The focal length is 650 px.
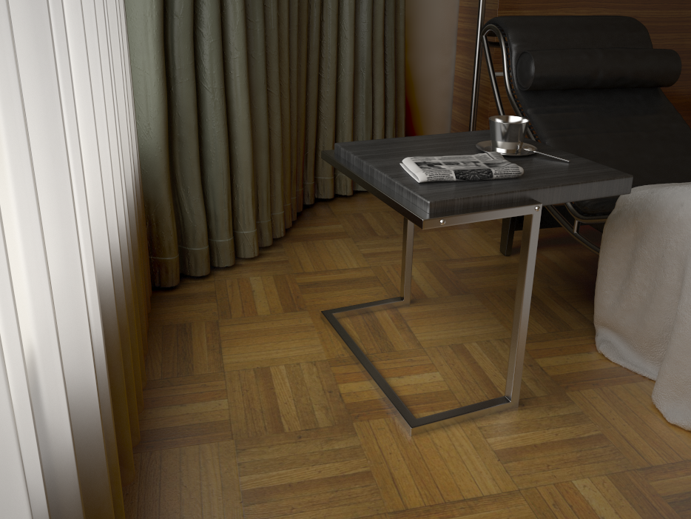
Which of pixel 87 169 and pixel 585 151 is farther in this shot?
pixel 585 151

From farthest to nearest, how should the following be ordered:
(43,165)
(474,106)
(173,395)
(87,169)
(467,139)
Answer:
(474,106)
(467,139)
(173,395)
(87,169)
(43,165)

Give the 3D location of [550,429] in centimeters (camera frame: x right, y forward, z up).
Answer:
(44, 147, -37)

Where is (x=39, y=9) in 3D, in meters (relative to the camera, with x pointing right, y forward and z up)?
(-0.29, 0.60, 0.24)

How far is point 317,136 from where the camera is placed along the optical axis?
8.85 ft

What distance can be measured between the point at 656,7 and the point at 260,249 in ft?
6.98

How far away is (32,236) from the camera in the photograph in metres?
0.58

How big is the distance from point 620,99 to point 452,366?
3.91ft

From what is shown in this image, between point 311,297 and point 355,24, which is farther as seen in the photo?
point 355,24

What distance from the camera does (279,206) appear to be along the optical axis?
7.70 feet

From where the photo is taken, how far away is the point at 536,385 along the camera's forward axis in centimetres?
162

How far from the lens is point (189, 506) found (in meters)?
1.25

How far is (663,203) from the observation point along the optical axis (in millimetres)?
1533

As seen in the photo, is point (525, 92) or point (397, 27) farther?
point (397, 27)

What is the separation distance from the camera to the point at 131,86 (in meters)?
1.58

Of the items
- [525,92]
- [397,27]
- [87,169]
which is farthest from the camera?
[397,27]

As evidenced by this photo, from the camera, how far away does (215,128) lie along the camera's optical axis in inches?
77.7

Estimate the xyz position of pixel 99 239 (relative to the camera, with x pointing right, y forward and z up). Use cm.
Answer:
(-39, 104, 3)

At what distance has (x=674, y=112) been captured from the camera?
2.22 m

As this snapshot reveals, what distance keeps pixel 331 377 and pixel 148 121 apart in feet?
2.86

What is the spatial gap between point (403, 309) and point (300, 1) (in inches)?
46.7

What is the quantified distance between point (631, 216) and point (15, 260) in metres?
1.46

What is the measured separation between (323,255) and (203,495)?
3.76ft
